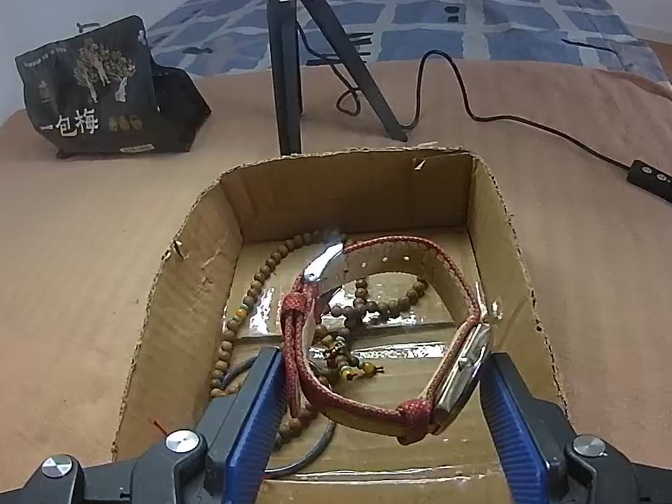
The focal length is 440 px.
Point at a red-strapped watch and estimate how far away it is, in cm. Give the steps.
Position in the image: (340, 265)
Opposite edges: (283, 350), (490, 330)
Apparent size = √((490 - 283)² + (350 - 330)²) = 208 px
Real size ≈ 5.4 cm
Distance = focal length · real size / apparent size = 440 · 5.4 / 208 = 11.4 cm
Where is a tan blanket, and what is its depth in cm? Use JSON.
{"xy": [660, 314], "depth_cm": 23.5}
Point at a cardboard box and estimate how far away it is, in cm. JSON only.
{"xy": [436, 496], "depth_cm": 17.7}
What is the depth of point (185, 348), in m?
0.21
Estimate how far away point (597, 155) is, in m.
0.34
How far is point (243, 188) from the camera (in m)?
0.27
